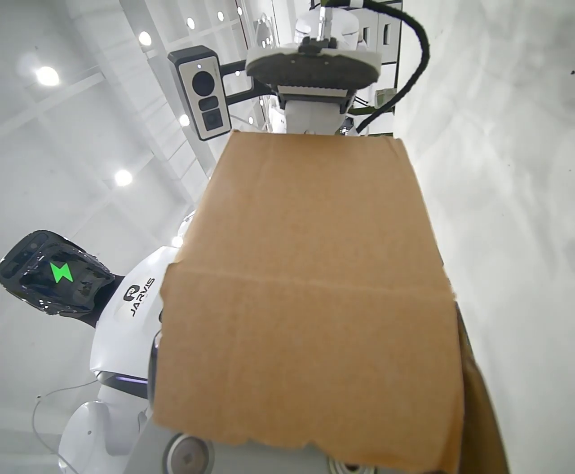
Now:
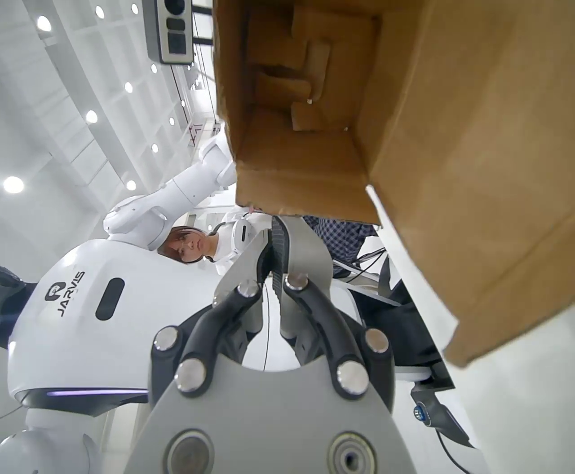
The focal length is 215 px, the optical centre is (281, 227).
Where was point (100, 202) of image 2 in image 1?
[189, 194]
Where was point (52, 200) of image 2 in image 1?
[153, 191]
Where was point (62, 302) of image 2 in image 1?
[134, 304]
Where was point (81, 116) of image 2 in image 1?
[177, 120]
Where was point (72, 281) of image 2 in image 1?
[144, 286]
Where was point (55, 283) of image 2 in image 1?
[132, 285]
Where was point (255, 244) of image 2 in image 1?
moved
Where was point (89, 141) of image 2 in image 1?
[182, 141]
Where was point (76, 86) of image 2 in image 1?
[173, 94]
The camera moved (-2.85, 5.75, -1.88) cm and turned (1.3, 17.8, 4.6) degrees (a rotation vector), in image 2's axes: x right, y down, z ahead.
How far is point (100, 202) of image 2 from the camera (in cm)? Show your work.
Same point in image 1: (189, 194)
Lens distortion: too large to triangulate
Estimated depth ≈ 403.1 cm
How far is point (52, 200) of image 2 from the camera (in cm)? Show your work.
Same point in image 1: (153, 191)
Lens distortion: too large to triangulate
Estimated depth ≈ 332.1 cm
